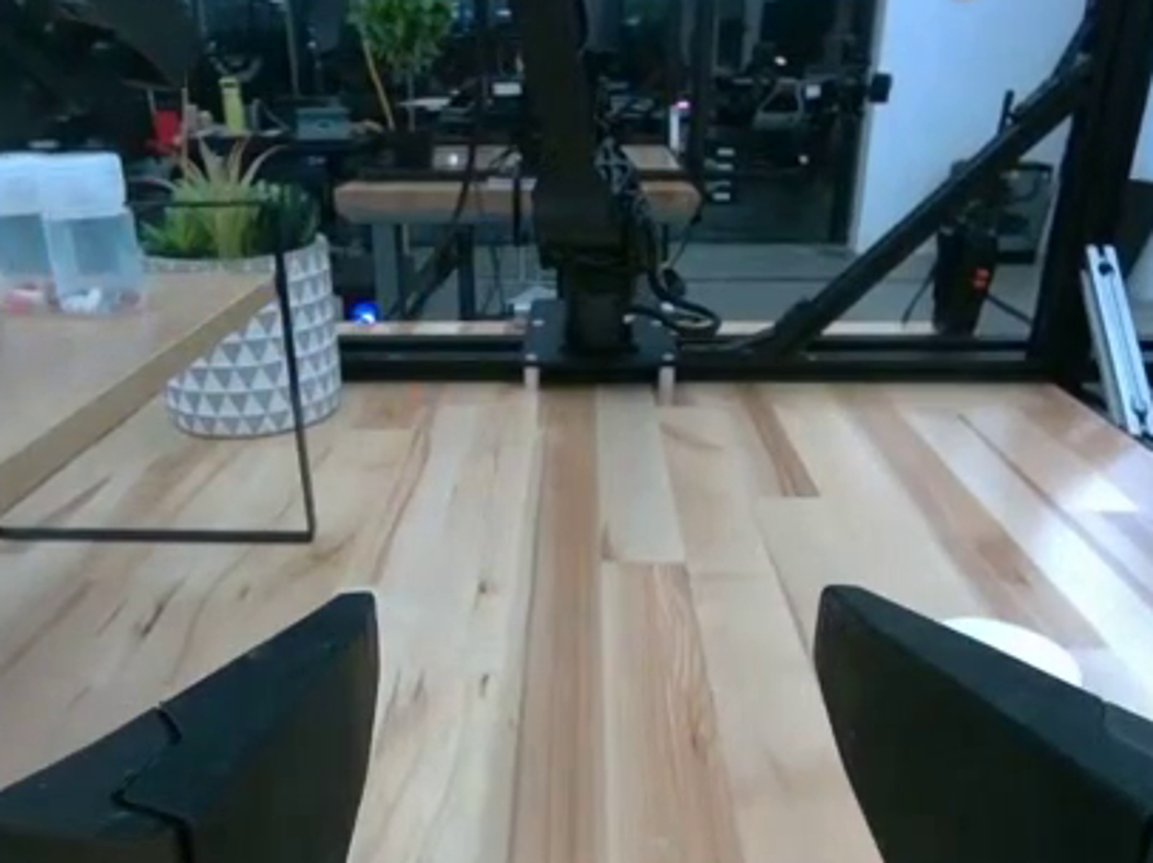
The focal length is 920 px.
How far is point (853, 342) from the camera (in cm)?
75.8
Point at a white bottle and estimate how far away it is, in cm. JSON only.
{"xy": [95, 254], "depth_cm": 36.9}
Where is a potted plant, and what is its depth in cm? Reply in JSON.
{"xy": [239, 220], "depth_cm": 61.2}
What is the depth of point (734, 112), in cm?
212.7
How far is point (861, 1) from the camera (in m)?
3.555
